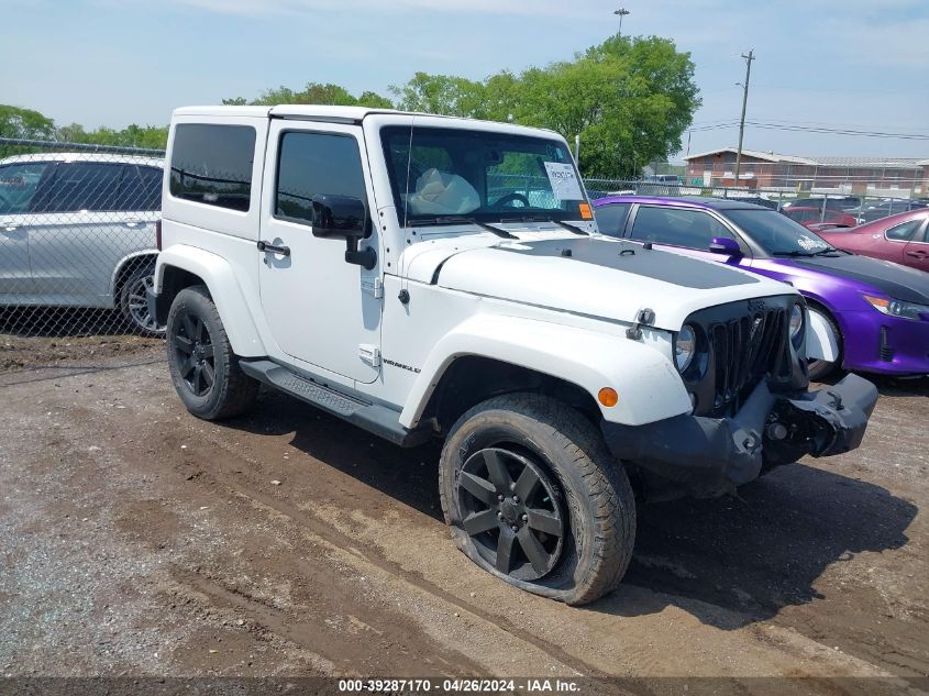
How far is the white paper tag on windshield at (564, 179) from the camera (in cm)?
502.3
